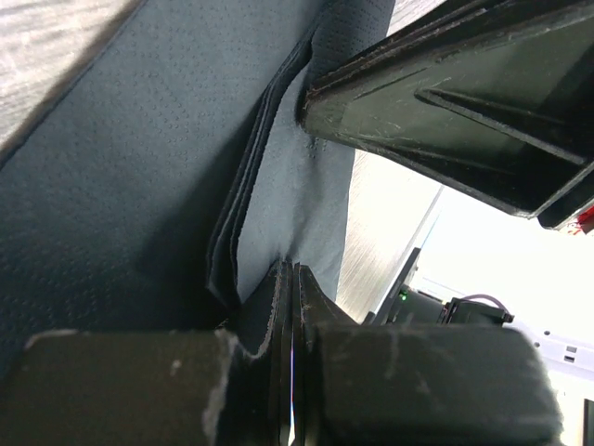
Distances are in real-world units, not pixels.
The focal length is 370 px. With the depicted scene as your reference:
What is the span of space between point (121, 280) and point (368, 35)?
0.116 m

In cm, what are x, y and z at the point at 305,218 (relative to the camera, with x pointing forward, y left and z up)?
(15.0, -0.3, 0.3)

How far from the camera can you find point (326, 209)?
0.160 m

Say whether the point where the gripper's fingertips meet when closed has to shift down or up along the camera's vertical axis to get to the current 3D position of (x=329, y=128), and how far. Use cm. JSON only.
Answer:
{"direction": "up", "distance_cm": 4.9}

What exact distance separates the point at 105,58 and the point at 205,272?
62 millimetres

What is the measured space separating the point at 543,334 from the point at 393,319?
16.5 cm

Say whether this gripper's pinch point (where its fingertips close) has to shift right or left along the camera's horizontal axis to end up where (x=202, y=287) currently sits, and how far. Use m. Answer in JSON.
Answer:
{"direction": "left", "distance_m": 0.025}

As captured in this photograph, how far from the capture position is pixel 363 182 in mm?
214

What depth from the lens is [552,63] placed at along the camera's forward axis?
9.4 cm

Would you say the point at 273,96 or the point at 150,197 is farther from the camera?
the point at 273,96

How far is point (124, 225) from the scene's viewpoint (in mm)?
79

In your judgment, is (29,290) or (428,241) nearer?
(29,290)

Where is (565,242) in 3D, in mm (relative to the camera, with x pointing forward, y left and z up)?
(661, -491, -33)

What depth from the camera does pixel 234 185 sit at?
0.343 feet

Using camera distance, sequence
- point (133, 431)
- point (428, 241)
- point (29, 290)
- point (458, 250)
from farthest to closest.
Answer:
point (458, 250) → point (428, 241) → point (29, 290) → point (133, 431)

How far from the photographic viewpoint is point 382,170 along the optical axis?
0.242m

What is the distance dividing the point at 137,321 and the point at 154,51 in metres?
0.064

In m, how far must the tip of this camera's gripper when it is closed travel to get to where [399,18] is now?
0.125

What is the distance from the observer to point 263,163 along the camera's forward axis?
11.1 cm

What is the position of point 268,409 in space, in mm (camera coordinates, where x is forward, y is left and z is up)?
(60, 5, -31)

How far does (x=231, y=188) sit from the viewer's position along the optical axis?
10.4cm

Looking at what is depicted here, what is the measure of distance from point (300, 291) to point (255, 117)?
0.171 feet

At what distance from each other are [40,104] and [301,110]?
0.253ft

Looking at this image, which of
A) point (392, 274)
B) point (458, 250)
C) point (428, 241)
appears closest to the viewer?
point (392, 274)

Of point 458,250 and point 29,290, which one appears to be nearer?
point 29,290

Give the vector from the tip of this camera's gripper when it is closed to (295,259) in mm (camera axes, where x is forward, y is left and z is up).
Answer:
(4, -2, 4)

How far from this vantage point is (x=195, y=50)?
0.078 m
